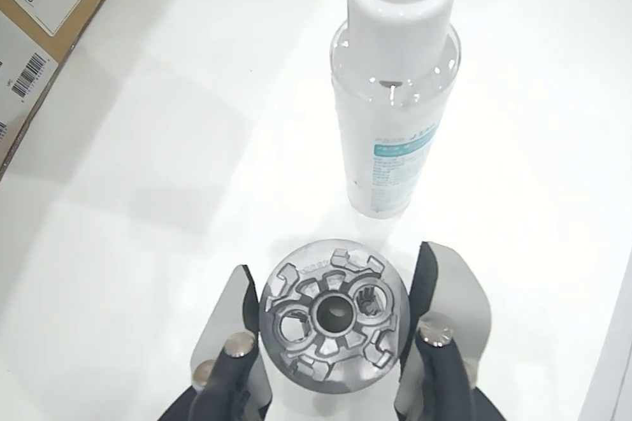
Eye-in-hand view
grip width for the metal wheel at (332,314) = 5 cm
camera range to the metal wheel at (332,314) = 11 cm
